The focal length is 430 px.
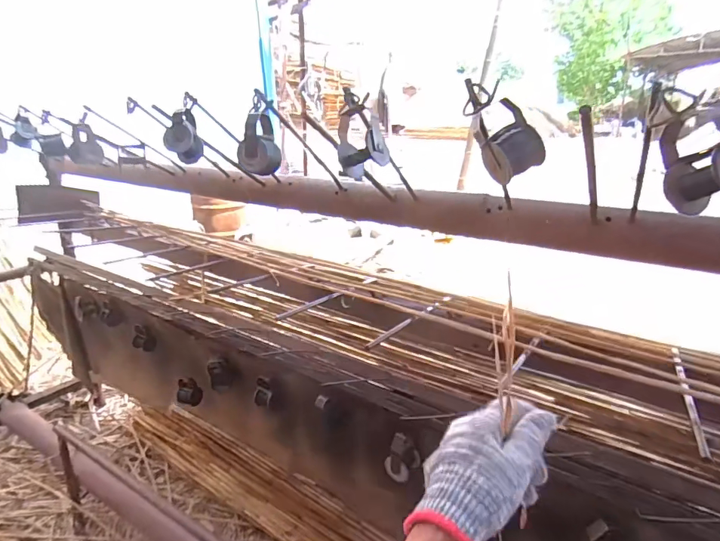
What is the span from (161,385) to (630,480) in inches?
47.14

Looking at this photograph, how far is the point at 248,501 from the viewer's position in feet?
4.350

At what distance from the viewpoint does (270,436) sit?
3.281 feet

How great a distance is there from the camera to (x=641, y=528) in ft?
1.839

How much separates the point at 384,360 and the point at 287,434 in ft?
0.913

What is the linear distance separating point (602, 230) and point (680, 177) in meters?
0.260

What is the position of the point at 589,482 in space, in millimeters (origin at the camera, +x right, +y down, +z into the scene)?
(303, 280, 573)

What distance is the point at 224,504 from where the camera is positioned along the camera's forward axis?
4.425ft

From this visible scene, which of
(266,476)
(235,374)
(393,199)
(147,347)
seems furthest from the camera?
(266,476)

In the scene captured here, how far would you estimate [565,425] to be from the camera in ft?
2.764

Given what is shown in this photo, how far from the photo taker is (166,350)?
1.160 m

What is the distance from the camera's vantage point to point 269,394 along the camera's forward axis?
90.5 cm

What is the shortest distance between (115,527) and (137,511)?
0.674 ft

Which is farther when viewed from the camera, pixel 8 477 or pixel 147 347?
pixel 8 477

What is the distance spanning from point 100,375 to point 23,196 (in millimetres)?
629

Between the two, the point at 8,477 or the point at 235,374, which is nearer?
the point at 235,374

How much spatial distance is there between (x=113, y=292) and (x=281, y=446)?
0.626 metres

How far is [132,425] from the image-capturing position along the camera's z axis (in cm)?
162.6

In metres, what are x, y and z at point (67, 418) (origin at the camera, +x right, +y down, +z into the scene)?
(-1.120, 0.568, 1.660)

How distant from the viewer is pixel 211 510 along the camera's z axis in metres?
1.365

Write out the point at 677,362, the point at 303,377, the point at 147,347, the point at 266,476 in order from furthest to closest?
the point at 266,476 → the point at 147,347 → the point at 303,377 → the point at 677,362

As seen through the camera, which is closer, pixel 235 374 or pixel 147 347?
pixel 235 374

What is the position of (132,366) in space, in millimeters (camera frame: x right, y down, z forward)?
(-724, 304, 1379)
